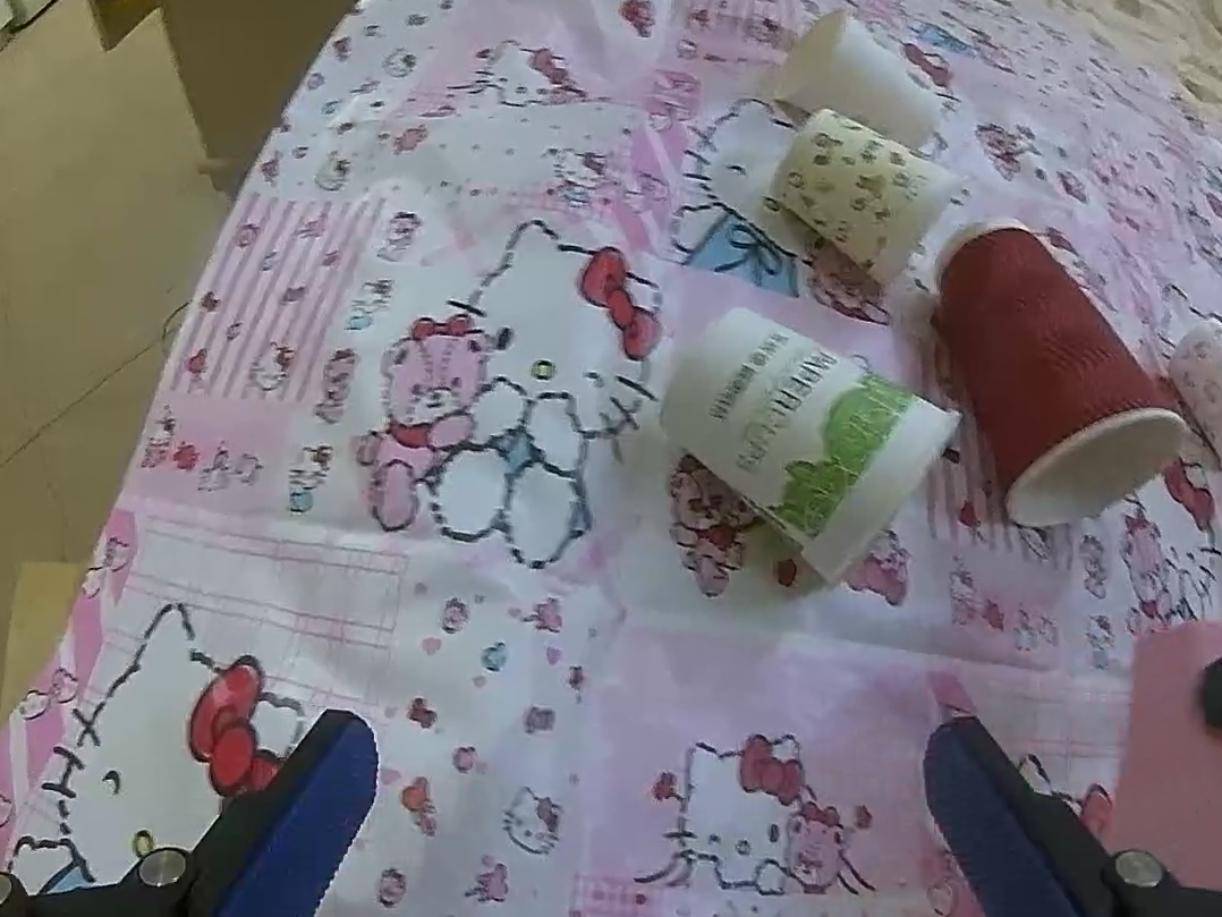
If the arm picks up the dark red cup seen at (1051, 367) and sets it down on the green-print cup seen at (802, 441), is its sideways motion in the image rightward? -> No
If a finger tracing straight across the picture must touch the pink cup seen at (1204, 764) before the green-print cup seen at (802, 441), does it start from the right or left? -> Right
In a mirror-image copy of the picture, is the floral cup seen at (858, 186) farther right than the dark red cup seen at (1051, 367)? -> Yes
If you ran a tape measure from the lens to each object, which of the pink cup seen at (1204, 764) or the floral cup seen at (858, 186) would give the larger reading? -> The floral cup
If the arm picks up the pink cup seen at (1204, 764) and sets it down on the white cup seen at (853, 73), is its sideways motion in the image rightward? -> No
